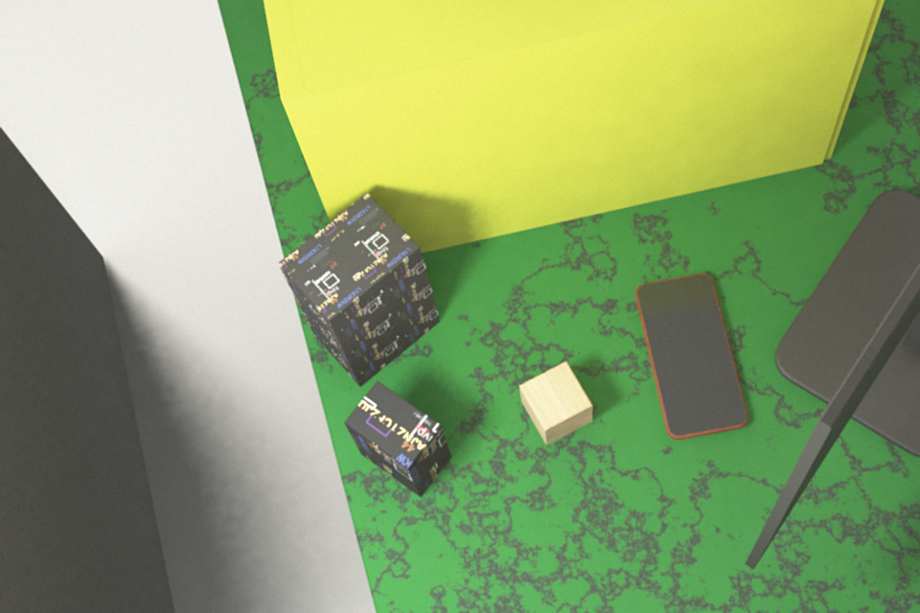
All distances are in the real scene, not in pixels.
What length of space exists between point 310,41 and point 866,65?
59.3 centimetres

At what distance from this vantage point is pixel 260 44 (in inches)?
55.66

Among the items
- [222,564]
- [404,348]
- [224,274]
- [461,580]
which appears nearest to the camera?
[461,580]

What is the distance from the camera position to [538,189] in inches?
48.71

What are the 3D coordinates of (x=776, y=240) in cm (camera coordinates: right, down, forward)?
(29.5, -6.1, 128.2)

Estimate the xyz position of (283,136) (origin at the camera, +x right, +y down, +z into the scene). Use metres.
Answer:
(-0.176, -0.169, 1.370)

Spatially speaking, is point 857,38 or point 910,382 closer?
point 857,38

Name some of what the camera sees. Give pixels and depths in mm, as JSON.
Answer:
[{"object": "phone", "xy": [691, 356], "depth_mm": 1238}, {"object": "cube", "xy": [556, 402], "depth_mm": 1192}]

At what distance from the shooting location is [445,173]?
1176 mm

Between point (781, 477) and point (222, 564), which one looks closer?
point (781, 477)

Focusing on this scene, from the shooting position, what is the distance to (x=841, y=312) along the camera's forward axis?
1.24 metres

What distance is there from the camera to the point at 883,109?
1324 mm

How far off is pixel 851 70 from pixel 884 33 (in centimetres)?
23.1

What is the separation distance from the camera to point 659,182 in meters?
1.27

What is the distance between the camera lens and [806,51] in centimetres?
111.2

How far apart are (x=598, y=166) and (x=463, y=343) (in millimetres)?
205

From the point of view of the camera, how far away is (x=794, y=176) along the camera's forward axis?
4.283 ft

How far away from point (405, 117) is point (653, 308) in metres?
0.32
